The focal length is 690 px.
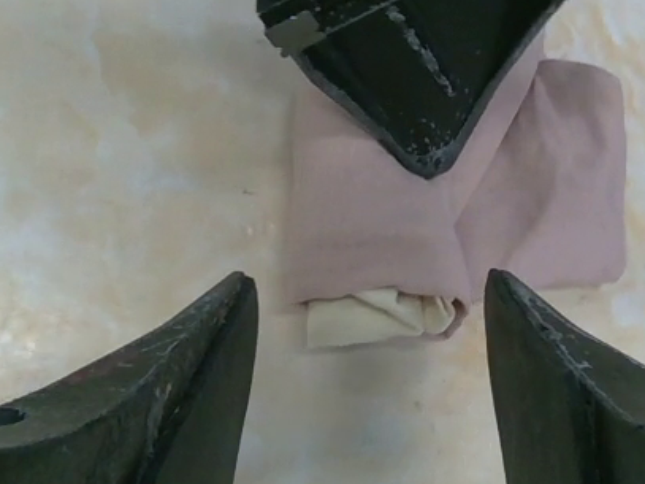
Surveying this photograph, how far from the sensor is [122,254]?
7.23 inches

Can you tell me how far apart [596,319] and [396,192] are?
0.333 ft

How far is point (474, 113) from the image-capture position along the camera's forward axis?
18.0cm

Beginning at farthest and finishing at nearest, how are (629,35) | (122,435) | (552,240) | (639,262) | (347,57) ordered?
(629,35) > (639,262) > (552,240) > (347,57) > (122,435)

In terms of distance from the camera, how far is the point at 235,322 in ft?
0.42

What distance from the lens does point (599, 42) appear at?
0.889ft

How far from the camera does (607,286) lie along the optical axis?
0.805ft

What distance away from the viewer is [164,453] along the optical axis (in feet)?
0.29

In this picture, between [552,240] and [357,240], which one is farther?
[552,240]

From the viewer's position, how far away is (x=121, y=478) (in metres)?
0.08

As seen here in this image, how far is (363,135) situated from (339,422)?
0.08 meters

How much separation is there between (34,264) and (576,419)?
0.454ft

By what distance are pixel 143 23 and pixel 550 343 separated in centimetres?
15.0

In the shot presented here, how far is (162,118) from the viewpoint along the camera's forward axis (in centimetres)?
19.4

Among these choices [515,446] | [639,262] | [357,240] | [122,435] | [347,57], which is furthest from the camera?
[639,262]

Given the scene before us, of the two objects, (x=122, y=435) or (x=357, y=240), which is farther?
(x=357, y=240)

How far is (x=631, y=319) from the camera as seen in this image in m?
0.25

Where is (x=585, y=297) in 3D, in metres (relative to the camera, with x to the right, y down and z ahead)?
(0.095, 0.020, 0.240)

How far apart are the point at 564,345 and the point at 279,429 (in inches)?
4.18

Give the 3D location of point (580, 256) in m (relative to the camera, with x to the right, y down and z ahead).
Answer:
(0.085, 0.005, 0.219)

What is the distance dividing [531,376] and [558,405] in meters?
0.02

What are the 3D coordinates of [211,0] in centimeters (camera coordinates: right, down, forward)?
(-3.3, -7.3, 20.7)

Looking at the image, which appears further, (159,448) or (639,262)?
(639,262)
